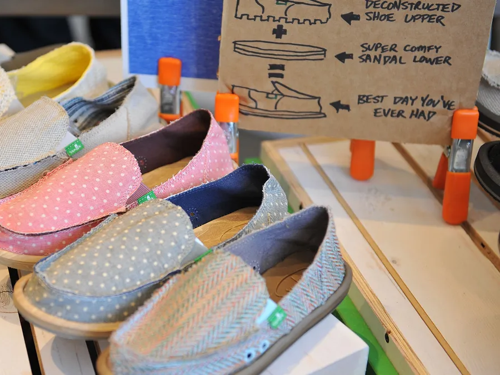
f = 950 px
Operator: Find the depth of the gray polka dot shoe located at column 144, row 252.
(A) 58.9in (B) 27.3in
Robot: (B)
Operator: Along the viewing direction, how far away is the pink polka dot shoe located at column 103, row 189?
(A) 51.7in (B) 152.7in (C) 30.1in (D) 88.9in
Robot: (C)
Operator: I'd like the distance from the camera to the orange plastic clip located at column 459, row 166.
(A) 79.4in (B) 34.4in (C) 52.3in (D) 22.6in
Robot: (B)
Operator: Seen from the camera, which is farther off, the surface at column 363, row 190 or the surface at column 204, row 198?
(A) the surface at column 363, row 190 (B) the surface at column 204, row 198
Robot: (A)
